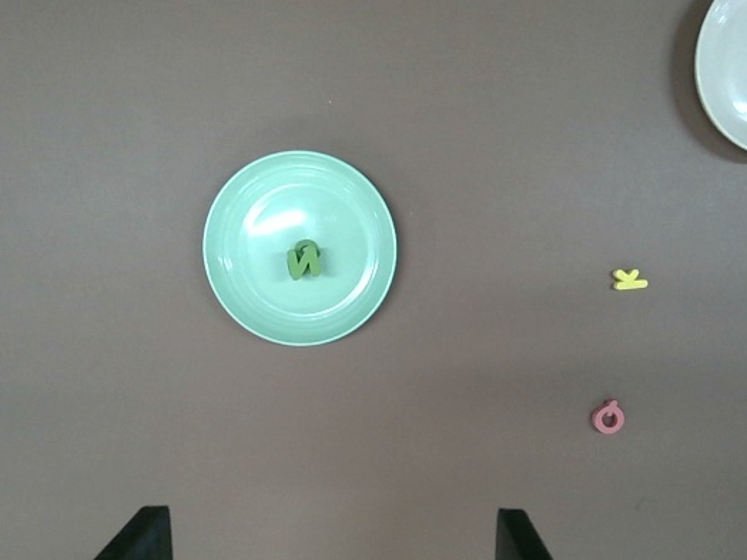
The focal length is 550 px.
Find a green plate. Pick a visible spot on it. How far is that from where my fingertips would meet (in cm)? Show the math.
Where the fingertips would meet: pixel (333, 539), depth ≈ 16.4 cm
Green plate: pixel (298, 242), depth ≈ 58.8 cm
Ahead = object depth − fingertip depth = 58.8 − 16.4 = 42.4 cm
Right of the fingertips ≈ -6.3 cm
Down from the fingertips ≈ -15.6 cm
Total distance = √(ahead² + right² + down²) = √(42.4² + (-6.3)² + (-15.6)²) = 45.6 cm
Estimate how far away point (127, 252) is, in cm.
59.5
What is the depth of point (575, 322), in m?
0.608
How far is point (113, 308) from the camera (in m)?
0.605
